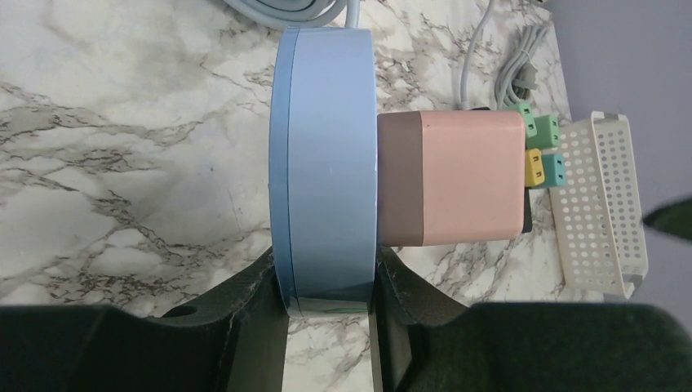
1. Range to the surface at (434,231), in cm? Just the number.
10.5
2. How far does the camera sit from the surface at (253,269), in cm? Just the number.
10.3
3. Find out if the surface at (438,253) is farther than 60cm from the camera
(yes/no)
No.
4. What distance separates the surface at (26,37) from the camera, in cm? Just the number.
18.3
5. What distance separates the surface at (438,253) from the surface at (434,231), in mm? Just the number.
295
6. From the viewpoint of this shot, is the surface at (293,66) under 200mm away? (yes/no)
Yes.
